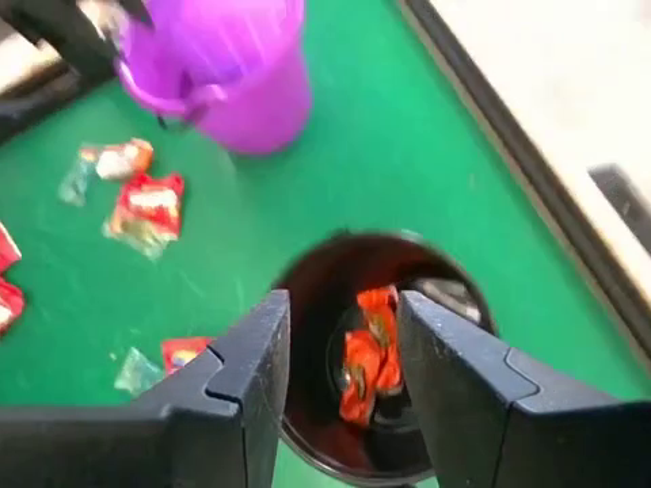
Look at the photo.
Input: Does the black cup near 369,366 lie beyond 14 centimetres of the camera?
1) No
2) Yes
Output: 2
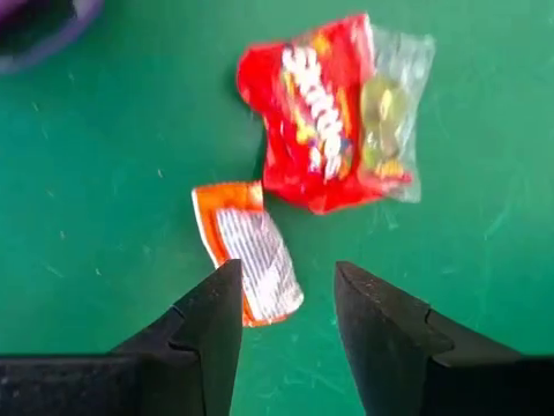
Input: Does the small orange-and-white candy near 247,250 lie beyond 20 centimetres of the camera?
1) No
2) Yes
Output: 1
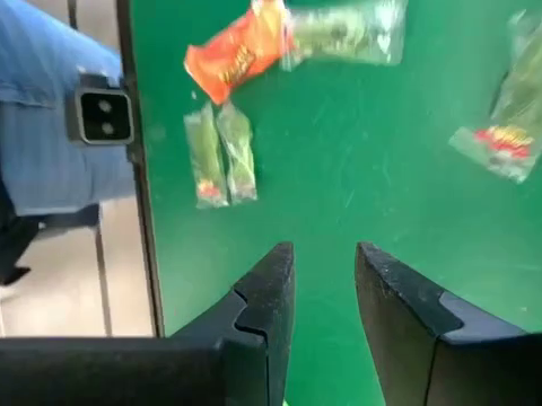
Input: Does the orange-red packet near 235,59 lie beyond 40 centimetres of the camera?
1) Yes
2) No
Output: 2
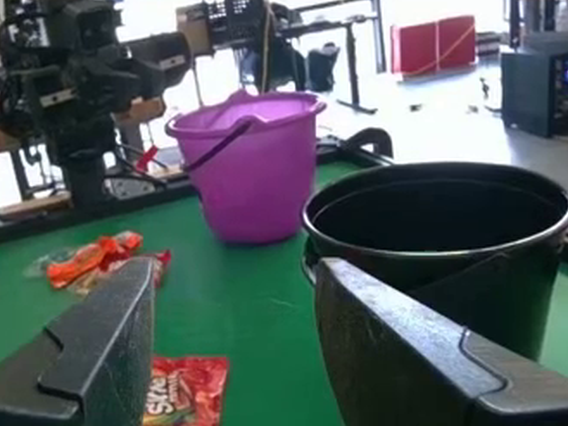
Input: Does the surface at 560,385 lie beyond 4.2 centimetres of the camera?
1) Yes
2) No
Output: 1
